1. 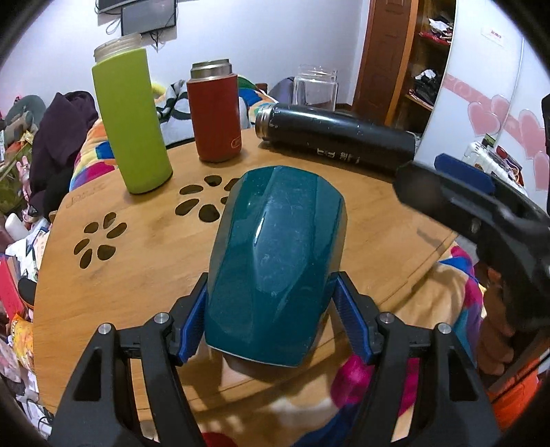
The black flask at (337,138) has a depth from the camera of 23 centimeters.
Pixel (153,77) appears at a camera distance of 110 centimeters.
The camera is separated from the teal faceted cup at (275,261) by 8 centimeters.
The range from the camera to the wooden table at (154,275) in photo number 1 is 14 centimeters.
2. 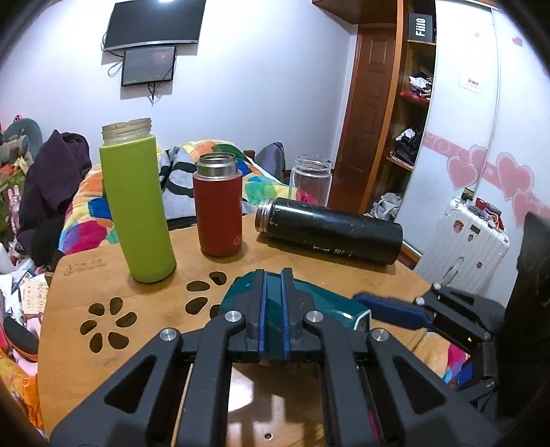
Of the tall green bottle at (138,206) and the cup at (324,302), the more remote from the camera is the tall green bottle.
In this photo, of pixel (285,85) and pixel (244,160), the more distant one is pixel (285,85).
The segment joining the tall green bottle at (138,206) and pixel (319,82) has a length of 231 centimeters.
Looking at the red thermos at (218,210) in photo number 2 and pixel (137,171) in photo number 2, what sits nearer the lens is pixel (137,171) in photo number 2.
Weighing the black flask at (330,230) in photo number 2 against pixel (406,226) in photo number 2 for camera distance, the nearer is the black flask at (330,230) in photo number 2.
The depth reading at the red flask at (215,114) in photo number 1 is 21 centimeters.
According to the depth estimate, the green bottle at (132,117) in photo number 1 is 15 centimeters from the camera.
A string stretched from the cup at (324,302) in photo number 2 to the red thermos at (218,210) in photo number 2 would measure 17 centimeters.
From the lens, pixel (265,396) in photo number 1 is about 14 centimeters away.
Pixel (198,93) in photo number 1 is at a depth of 19 centimeters.
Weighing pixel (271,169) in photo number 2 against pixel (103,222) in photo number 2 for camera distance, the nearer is pixel (103,222) in photo number 2.
